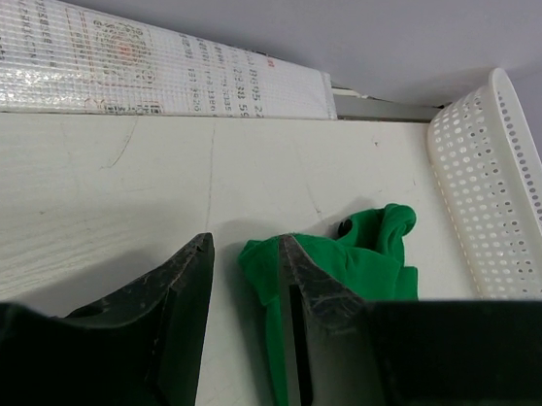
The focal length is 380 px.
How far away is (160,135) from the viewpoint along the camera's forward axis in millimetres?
179

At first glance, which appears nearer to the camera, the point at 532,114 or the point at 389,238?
the point at 389,238

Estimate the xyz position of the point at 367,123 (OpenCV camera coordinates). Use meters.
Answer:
(0.089, -0.073, 0.356)

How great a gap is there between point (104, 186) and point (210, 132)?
6.9cm

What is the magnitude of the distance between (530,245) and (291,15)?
347mm

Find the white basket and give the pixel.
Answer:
(485,207)

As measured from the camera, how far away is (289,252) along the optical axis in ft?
0.394

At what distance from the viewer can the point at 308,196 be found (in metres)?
0.256

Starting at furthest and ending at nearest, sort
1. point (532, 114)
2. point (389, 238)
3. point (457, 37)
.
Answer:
1. point (532, 114)
2. point (457, 37)
3. point (389, 238)

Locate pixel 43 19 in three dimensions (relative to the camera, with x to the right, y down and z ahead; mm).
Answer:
(-98, -79, 158)

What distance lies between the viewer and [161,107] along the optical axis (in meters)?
0.197

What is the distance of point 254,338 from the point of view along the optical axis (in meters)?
0.192

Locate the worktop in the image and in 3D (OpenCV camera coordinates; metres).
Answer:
(81, 196), at (-0.073, -0.002, 0.144)

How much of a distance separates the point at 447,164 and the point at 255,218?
1.035ft

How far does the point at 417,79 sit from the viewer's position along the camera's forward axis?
1.414ft

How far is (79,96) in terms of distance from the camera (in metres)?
0.163

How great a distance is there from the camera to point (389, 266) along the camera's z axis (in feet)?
0.781

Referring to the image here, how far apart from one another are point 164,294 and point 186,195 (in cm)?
10.0

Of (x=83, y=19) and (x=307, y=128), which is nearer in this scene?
(x=83, y=19)
